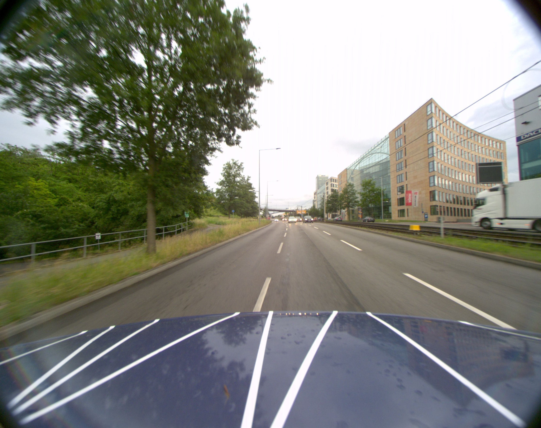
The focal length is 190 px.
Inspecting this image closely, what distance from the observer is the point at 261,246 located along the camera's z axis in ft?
33.6

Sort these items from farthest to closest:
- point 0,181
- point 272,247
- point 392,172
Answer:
point 392,172
point 0,181
point 272,247

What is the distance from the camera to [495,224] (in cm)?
1640

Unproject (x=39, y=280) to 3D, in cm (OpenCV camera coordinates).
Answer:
(-549, 153, 450)

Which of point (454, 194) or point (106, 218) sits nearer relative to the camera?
point (106, 218)

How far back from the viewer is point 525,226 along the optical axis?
14322mm

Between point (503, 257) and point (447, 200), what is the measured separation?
56589 millimetres

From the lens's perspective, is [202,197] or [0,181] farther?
[0,181]

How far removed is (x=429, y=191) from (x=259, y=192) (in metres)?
43.2

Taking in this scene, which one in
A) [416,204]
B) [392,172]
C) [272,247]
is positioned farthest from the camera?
[392,172]

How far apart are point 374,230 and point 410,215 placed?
47.2 metres

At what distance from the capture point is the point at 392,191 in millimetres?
59872

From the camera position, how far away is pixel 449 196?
4862 centimetres

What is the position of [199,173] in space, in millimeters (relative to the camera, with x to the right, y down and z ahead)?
(-3178, -1865, 8402)

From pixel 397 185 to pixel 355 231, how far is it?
5318 cm

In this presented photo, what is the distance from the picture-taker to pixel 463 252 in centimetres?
658

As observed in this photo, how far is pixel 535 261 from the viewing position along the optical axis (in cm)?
501

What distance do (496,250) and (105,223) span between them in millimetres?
29096

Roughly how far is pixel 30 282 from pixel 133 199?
16944 mm

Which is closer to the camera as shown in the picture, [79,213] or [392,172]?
[79,213]

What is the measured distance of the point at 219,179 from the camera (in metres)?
41.0

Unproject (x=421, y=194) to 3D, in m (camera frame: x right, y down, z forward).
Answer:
(37.74, -5.40, 47.89)

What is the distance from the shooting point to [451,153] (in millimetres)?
50480
